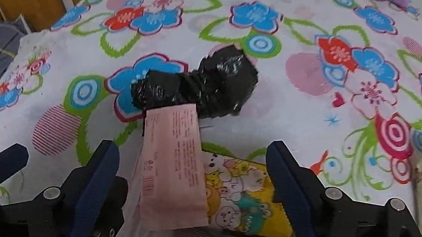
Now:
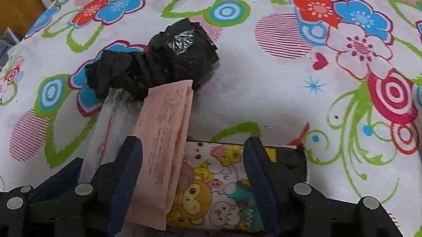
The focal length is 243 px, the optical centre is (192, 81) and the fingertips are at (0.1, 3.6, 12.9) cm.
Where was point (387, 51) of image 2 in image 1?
[393, 97]
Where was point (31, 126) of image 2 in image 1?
[59, 121]
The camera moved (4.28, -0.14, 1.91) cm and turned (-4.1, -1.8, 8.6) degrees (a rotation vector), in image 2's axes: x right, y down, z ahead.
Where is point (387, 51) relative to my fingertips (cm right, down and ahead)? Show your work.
In image 1: (393, 97)
Lens distortion: too large to triangulate
Estimated depth: about 16.9 cm
Right of the camera: about 18.1 cm
Down from the camera: about -2.8 cm
Offset = (right, down, depth) - fingertips = (18.1, -2.8, 16.9) - (0.1, 3.6, 12.9) = (18.0, -6.4, 4.0) cm
Would the fingertips close on that exact spot? no
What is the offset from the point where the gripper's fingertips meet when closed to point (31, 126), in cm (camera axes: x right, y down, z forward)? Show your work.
In image 1: (59, 121)
Lens distortion: too large to triangulate
Estimated depth: about 20.1 cm
Right of the camera: about -16.1 cm
Down from the camera: about 4.5 cm
Offset = (right, down, depth) - fingertips = (-16.1, 4.5, 20.1) - (0.1, 3.6, 12.9) = (-16.2, 0.9, 7.2) cm
Would the fingertips close on that exact spot? no
